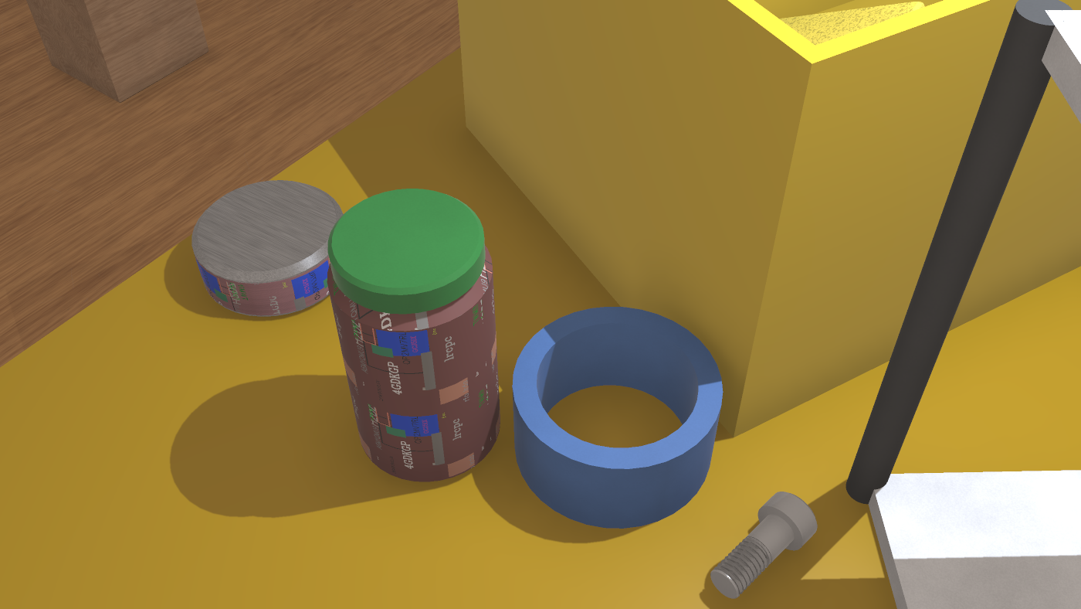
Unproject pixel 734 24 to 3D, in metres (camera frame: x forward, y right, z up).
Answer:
(0.409, 0.075, 0.108)

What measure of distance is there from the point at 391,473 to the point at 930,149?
11.27 inches

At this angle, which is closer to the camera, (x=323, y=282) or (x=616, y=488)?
(x=616, y=488)

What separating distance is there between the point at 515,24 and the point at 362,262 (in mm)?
215

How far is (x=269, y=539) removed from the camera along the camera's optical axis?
49.5 centimetres

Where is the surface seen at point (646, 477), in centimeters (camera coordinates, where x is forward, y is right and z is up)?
(47.1, 4.7, -7.7)

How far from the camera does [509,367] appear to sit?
0.57 m

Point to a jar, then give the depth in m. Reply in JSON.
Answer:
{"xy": [417, 331], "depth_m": 0.434}

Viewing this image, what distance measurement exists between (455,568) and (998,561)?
0.24 m

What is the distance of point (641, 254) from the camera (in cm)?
55.2

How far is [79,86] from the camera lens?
7.146ft

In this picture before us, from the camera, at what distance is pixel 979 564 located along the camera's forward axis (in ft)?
1.55

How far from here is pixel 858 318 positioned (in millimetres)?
520

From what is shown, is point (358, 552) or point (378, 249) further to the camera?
point (358, 552)

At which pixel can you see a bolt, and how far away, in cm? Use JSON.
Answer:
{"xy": [765, 542], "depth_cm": 47.0}

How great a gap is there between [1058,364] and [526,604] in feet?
1.04

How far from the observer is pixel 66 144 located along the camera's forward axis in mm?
2042

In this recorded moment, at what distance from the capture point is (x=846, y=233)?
0.46 metres

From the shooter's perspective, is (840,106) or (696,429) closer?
(840,106)
